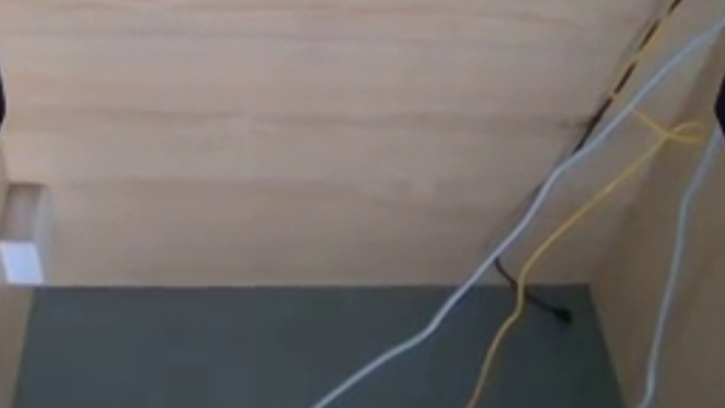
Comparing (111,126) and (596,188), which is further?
(596,188)

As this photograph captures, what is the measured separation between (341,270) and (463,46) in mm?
362

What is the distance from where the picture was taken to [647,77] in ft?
2.981

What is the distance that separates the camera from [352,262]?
1109mm

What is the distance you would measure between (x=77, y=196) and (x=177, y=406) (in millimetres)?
256

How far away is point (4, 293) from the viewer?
3.097ft

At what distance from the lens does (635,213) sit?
1.055 metres

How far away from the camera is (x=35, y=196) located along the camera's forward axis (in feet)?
2.985

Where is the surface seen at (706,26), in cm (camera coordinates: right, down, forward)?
(30.8, -15.9, 86.0)

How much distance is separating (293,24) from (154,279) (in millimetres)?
412

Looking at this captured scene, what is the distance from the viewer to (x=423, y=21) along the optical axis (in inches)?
32.48

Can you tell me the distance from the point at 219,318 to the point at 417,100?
1.193 ft

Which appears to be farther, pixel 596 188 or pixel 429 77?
pixel 596 188

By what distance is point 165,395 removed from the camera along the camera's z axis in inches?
40.40

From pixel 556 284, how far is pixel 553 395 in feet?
0.461

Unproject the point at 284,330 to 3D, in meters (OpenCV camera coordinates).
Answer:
(-0.094, 0.148, 1.086)

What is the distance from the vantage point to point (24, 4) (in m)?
0.740

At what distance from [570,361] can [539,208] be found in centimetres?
19.3

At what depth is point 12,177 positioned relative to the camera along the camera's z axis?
0.908m

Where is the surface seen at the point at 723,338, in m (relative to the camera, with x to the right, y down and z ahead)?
(0.335, 0.127, 0.916)

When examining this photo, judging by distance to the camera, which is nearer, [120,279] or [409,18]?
[409,18]
